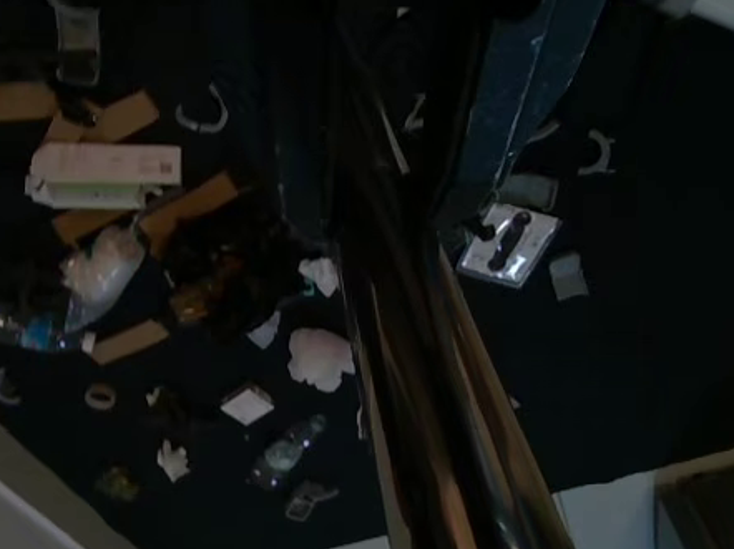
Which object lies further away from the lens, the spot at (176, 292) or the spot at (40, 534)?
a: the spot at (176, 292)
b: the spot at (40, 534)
b
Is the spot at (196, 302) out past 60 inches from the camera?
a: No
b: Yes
a
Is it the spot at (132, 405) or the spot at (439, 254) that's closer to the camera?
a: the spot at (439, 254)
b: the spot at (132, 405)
a
